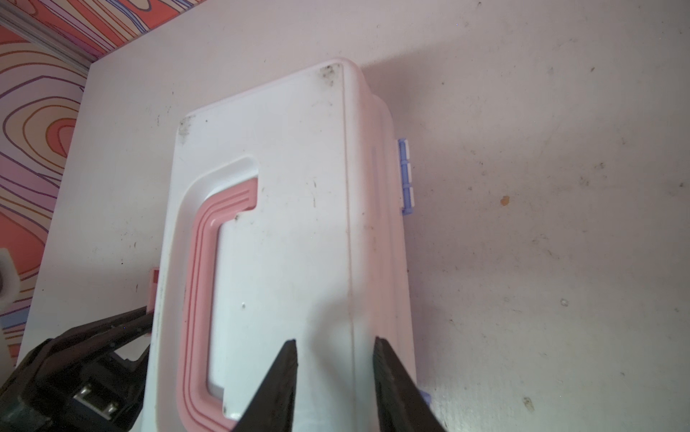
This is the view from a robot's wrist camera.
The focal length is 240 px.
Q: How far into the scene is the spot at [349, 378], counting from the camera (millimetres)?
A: The camera is 98 mm from the spot at [349, 378].
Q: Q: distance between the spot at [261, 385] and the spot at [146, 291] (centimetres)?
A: Around 37.4 cm.
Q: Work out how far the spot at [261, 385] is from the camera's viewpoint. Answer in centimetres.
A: Maybe 7.0 cm.
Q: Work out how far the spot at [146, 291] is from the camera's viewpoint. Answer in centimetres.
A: It's 34.7 cm away.
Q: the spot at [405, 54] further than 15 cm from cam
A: Yes.
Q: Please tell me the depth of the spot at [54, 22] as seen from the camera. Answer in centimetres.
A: Its depth is about 52.9 cm.
